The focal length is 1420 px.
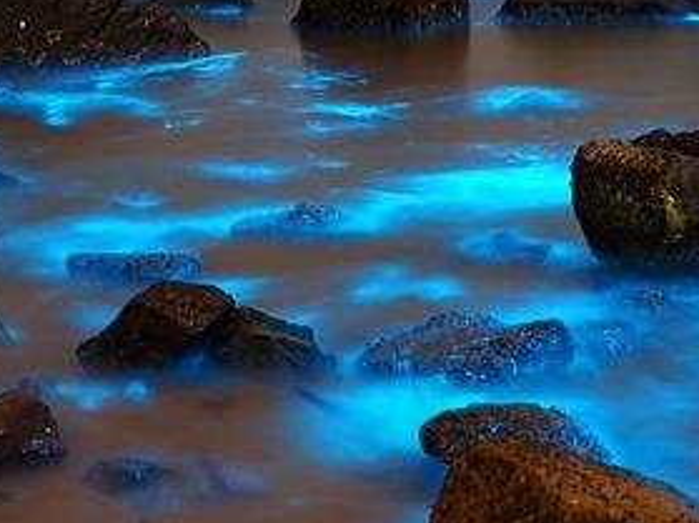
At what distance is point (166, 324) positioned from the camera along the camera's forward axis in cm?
282

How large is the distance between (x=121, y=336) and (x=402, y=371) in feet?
1.86

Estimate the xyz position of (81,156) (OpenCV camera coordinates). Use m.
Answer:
(-0.99, -0.39, 5.26)

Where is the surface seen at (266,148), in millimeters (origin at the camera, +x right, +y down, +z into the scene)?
(-312, -427, 5347)

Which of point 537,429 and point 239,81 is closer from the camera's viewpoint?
point 537,429

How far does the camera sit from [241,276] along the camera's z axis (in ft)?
11.8

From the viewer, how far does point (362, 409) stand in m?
2.68

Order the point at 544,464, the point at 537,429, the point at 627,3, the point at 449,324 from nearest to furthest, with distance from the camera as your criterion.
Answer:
the point at 544,464 → the point at 537,429 → the point at 449,324 → the point at 627,3

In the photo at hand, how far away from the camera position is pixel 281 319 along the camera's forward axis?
3.11m

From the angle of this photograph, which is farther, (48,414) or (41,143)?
(41,143)

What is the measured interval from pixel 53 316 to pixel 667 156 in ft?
4.93

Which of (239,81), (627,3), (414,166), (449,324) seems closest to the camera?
(449,324)

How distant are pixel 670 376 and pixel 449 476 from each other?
904mm

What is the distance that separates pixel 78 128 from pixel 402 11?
3574mm

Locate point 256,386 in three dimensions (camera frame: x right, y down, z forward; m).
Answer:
(-0.18, 0.24, 2.76)

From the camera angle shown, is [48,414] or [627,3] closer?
[48,414]

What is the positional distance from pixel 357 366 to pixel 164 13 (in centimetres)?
532

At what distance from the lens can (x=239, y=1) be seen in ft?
34.7

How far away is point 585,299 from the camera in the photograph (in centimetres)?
331

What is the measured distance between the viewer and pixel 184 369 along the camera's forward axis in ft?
9.28

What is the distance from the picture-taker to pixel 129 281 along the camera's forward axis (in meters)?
3.49

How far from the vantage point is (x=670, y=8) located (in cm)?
890

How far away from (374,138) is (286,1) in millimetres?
5758
